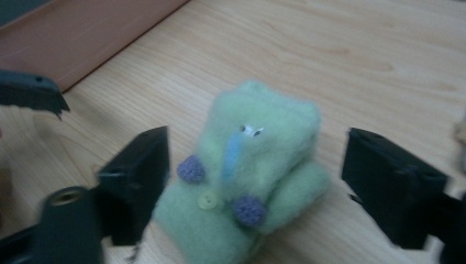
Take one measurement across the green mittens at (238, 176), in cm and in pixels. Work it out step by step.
Real size ≈ 7.2 cm
Edge pixels: (194, 152), (300, 211)
Size in pixels = sqrt((300 - 194)^2 + (211 - 152)^2) = 121 px
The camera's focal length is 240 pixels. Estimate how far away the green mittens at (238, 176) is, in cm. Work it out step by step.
Distance = focal length * real size / size in pixels = 240 * 7.2 / 121 = 14.3 cm
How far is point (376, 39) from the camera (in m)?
0.243
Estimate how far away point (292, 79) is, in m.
0.221
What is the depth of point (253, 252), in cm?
13.5
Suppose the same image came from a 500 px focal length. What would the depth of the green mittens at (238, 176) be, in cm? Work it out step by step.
Distance = focal length * real size / size in pixels = 500 * 7.2 / 121 = 29.8 cm
